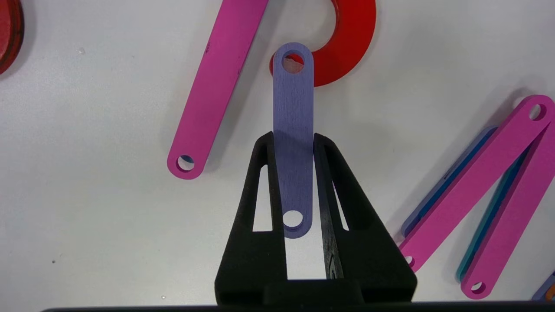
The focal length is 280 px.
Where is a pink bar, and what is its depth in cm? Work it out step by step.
Pixel: (205, 128)
Endpoints: (195, 78), (232, 92)
Span in the image = sqrt((232 - 195)^2 + (92 - 78)^2) = 40 px
Real span: about 2.0 cm
Depth = focal length * real span / span in the image = 280 * 2.0 / 40 = 14.0 cm
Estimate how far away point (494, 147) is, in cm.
15.9
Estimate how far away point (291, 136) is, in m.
0.121
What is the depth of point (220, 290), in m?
0.065
